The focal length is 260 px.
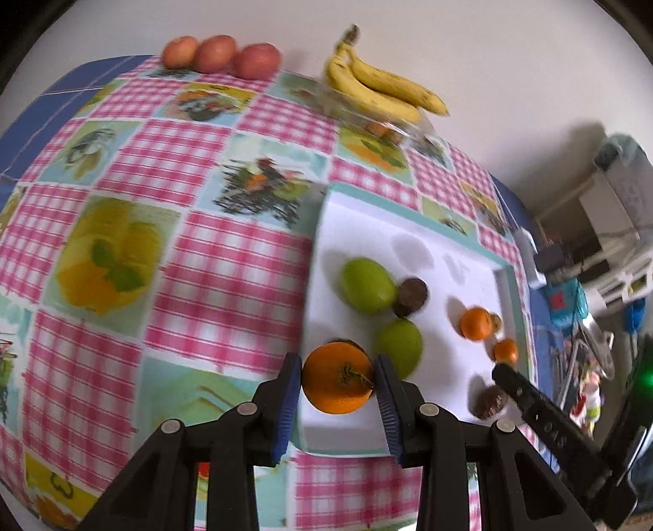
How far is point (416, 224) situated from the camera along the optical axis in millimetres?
281

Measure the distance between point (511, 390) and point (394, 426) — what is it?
154 mm

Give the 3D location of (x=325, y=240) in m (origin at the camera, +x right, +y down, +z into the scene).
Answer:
(-0.001, -0.023, 0.241)

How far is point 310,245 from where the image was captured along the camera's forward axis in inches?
9.29

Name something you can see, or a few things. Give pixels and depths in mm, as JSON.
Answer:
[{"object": "white tray", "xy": [364, 214], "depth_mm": 275}]

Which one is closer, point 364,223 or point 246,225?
point 246,225

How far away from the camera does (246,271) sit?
203mm

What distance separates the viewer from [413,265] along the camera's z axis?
269 mm

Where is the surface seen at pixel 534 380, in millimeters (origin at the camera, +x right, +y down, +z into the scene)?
(329, 172, 281)

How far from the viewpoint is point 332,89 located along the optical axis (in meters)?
0.30

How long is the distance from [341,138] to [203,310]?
10.93 inches

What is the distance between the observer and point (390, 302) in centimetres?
19.9

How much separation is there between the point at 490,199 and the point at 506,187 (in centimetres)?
17.5

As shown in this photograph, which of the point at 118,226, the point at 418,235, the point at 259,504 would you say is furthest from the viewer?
the point at 418,235

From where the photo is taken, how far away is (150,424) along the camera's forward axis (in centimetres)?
12.2

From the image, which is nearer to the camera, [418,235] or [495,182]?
[418,235]

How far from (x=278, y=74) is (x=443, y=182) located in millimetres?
357

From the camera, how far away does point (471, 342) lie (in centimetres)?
25.5
